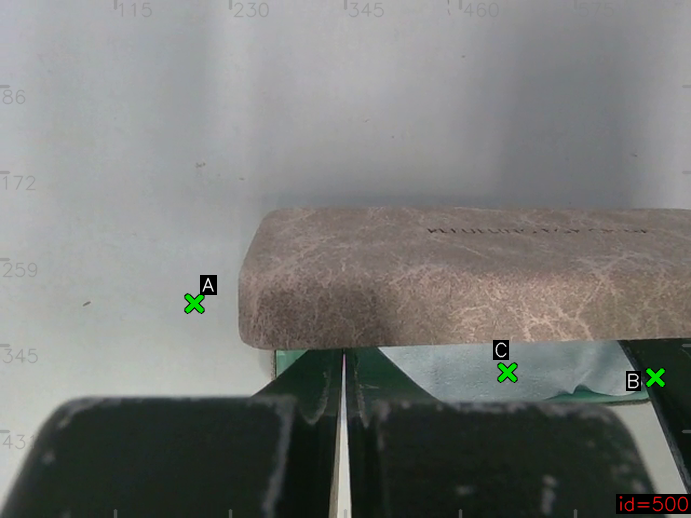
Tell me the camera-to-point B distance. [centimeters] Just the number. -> 14.2
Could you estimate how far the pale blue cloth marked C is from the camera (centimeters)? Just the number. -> 17.7
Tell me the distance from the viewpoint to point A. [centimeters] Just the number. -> 16.8
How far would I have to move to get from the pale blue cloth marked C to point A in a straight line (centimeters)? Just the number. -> 13.2
